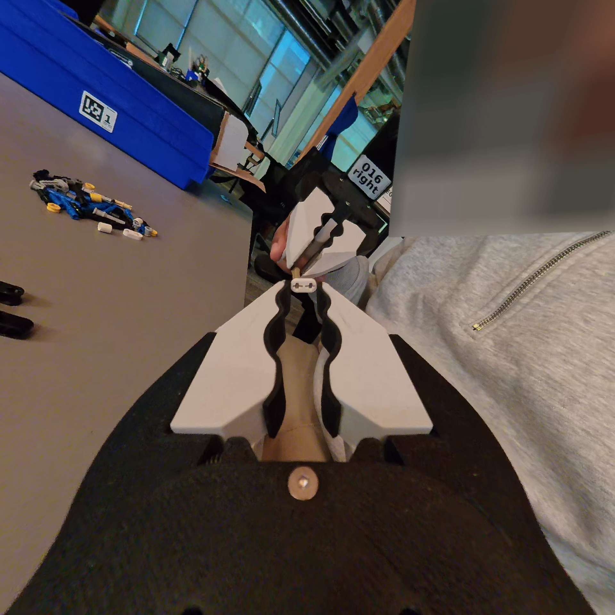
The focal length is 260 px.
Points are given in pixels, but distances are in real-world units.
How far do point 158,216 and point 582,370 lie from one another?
41.1 centimetres

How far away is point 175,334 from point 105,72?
1.277 ft

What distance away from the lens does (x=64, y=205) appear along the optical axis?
213 mm

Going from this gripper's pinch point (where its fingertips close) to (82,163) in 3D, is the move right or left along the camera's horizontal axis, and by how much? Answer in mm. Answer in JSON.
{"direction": "left", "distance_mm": 253}

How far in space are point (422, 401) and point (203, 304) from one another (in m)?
0.214

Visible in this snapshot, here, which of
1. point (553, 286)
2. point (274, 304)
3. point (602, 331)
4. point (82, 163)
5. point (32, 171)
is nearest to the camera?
point (274, 304)

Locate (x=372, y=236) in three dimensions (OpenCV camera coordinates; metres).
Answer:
(0.061, -0.068, 0.245)

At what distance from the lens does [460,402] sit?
0.070 meters

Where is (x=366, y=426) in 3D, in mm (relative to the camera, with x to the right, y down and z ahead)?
(15, 30, 66)

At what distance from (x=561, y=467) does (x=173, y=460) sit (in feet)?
0.706

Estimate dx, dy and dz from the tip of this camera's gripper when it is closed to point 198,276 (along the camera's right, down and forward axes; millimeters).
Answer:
(-114, -18, 117)

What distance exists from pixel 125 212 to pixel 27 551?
0.264 metres

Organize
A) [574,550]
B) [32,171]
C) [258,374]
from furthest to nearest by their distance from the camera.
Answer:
1. [32,171]
2. [574,550]
3. [258,374]

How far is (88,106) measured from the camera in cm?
35.3

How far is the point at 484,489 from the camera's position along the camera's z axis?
0.174 feet

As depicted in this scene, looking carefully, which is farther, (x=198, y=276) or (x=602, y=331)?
(x=198, y=276)

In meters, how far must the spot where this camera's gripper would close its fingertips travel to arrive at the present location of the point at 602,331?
0.194

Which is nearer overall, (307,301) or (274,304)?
(274,304)

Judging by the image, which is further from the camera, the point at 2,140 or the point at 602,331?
the point at 2,140

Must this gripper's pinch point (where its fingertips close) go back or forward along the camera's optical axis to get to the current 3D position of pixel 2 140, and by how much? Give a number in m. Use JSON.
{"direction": "forward", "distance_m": 0.079}

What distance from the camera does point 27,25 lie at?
30.3 cm

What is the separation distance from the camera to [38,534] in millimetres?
88

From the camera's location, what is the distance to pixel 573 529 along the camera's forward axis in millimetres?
142

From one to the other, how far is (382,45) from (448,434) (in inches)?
126.46

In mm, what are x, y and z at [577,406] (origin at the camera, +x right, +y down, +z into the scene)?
(163, 60, 156)

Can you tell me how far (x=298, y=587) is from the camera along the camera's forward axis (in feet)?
0.126

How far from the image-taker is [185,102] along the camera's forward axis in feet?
1.330
